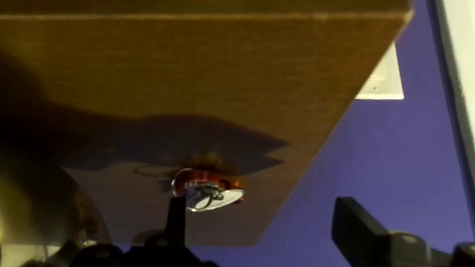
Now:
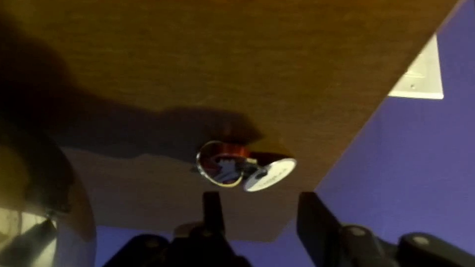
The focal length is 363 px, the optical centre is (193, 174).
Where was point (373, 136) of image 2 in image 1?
[342, 138]
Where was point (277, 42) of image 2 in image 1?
[230, 92]
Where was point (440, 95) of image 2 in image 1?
[401, 96]
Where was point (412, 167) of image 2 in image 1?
[379, 165]
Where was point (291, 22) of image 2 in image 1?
[240, 78]
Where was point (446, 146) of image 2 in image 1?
[409, 144]
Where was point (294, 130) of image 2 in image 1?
[256, 155]
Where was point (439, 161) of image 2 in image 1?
[404, 158]
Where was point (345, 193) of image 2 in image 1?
[319, 194]
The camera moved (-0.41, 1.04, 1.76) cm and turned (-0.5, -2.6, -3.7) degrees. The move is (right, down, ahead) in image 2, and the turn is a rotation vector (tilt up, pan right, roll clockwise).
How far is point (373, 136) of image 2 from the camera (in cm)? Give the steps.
Same point in image 1: (342, 138)
Lens distortion: small
Without the rotation = (342, 138) rotated by (0.5, 2.6, 3.7) degrees = (364, 144)
Shift in x = 364 - 373 = -9 px, too small to triangulate
Depth by eye ≈ 49.1 cm
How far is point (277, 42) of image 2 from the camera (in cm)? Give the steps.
Same point in image 1: (230, 92)
Lens distortion: small
Without the rotation = (230, 92) rotated by (0.5, 2.6, 3.7) degrees = (252, 91)
Shift in y = 91 - 42 = 49 px
Pixels from centre = 91 - 174 = -83 px
Depth = (focal length * move down - pixels from centre * move ahead) / shift = (363 * 1.04 - (-83) * 1.76) / 49 = (377.52 - (-146.08)) / 49 = 523.6 / 49 = 10.7 cm
